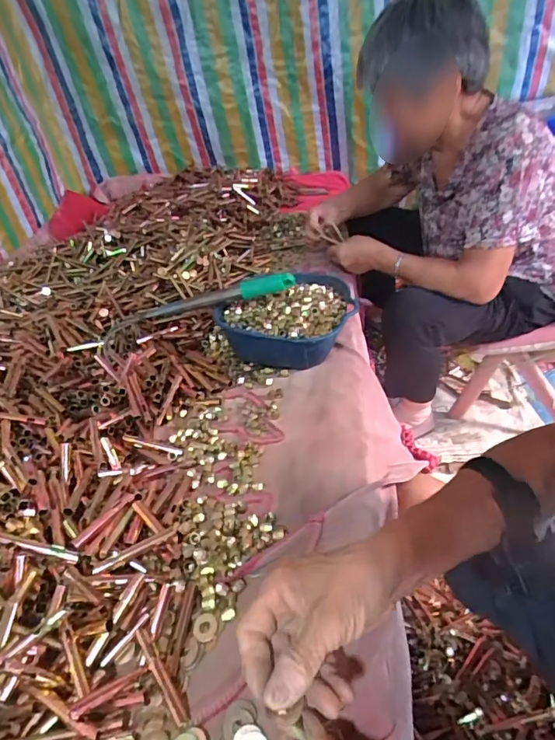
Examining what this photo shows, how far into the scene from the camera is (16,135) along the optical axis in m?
1.365

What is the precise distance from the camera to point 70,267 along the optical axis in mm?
1211

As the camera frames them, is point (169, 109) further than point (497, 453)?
Yes

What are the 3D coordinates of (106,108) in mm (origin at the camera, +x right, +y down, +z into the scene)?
(-567, -865, 1518)

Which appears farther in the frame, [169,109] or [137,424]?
[169,109]

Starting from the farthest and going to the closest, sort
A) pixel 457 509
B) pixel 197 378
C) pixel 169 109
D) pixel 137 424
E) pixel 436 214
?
pixel 169 109 → pixel 436 214 → pixel 197 378 → pixel 137 424 → pixel 457 509

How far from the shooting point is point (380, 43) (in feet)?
2.737

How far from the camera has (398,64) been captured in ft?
2.937

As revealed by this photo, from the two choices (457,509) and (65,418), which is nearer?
(457,509)

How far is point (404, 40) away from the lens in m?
0.837

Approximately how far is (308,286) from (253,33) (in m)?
1.204

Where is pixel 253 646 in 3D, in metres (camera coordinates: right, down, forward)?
(-0.017, 0.193, 0.321)

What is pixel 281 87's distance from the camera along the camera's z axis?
1.535 m

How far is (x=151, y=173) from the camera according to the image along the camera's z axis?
171.0cm

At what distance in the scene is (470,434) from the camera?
1.200 meters

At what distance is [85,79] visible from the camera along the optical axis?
4.761ft

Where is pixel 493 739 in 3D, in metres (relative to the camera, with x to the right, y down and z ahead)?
(0.291, 0.496, 0.617)

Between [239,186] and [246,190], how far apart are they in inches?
1.13

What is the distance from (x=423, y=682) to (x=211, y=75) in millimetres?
1662

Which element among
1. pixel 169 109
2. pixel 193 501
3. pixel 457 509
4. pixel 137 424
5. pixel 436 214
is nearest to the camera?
pixel 457 509

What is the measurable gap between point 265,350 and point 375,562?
44.2 cm

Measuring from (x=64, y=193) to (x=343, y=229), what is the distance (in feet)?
3.360

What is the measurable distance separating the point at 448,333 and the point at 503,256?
173 millimetres
